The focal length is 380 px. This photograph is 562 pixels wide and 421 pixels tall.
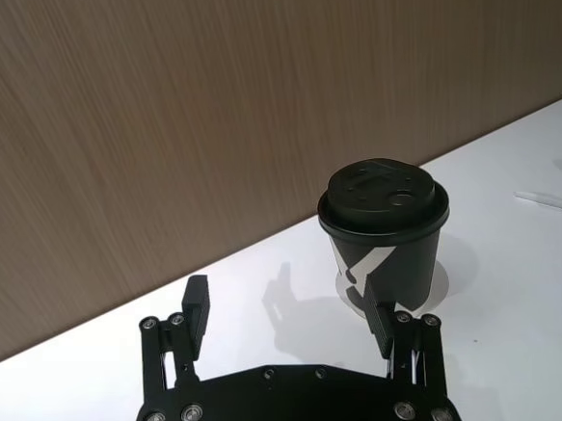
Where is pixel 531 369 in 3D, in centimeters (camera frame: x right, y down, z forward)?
(15.8, 10.0, 24.1)

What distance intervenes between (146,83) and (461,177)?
360 millimetres

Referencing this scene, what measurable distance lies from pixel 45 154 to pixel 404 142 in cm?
39.0

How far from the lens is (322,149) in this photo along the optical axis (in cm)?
42.2

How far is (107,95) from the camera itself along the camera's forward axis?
299 mm

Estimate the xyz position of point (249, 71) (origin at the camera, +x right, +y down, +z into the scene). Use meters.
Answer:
(-0.029, -0.128, 0.348)

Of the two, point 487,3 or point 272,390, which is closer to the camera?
point 272,390

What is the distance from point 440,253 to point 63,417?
1.087ft

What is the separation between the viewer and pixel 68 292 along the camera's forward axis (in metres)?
0.346

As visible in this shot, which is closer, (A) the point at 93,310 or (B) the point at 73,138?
(B) the point at 73,138

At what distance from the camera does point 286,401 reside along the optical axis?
0.370ft

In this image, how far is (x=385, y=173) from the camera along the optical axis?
0.269m

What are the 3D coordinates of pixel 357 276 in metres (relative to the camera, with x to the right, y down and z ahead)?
(0.054, 0.047, 0.269)

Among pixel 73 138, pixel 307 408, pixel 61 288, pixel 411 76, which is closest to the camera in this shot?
pixel 307 408

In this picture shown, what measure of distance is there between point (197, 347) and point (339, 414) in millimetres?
67

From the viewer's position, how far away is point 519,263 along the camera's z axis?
320 millimetres

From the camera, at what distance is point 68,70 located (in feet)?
0.920

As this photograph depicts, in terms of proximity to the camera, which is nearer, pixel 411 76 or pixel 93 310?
pixel 93 310

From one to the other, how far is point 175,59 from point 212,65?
0.106ft

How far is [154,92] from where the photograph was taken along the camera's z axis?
31.6 centimetres

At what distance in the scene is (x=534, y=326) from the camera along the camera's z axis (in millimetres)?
266

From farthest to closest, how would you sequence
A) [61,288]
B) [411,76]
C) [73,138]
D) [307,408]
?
1. [411,76]
2. [61,288]
3. [73,138]
4. [307,408]

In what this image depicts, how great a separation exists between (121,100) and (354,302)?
249mm
